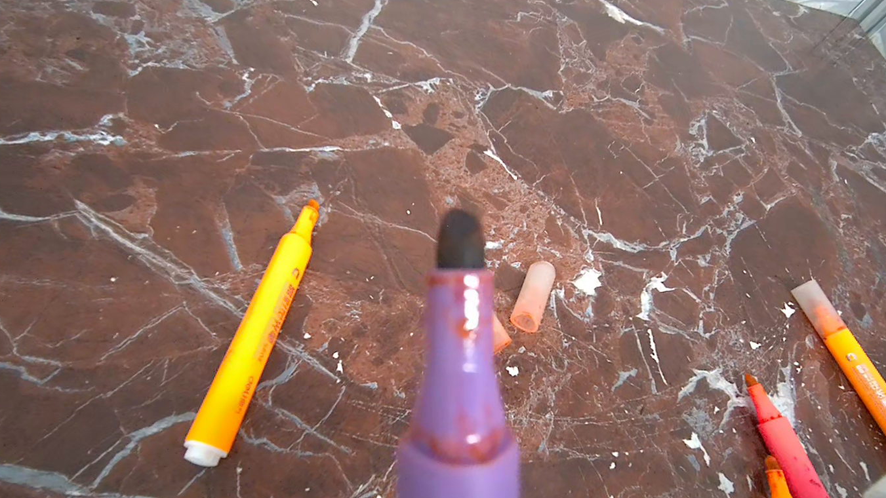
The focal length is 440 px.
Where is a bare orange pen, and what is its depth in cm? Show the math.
Position in the image: (256, 337)
Edge pixels: (198, 465), (320, 207)
Apparent size = √((320 - 198)² + (465 - 207)²) = 285 px
True size ≈ 12.0 cm
Depth = focal length · true size / apparent size = 440 · 12.0 / 285 = 18.5 cm
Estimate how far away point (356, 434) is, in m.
0.192
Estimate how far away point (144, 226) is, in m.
0.204
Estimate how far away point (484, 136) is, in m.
0.294
